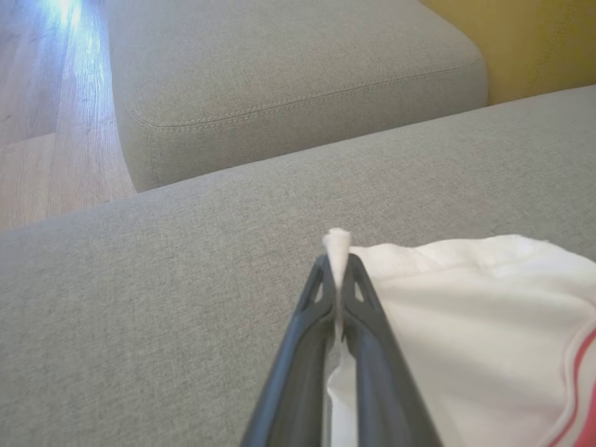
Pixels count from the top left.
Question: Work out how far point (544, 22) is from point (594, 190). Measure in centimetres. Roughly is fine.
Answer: Around 37 cm

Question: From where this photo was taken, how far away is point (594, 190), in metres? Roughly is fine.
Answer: Around 0.21 m

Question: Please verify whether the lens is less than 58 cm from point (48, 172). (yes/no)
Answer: No

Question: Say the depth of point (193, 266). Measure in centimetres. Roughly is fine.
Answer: Around 20 cm

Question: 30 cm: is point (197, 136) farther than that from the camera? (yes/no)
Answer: Yes

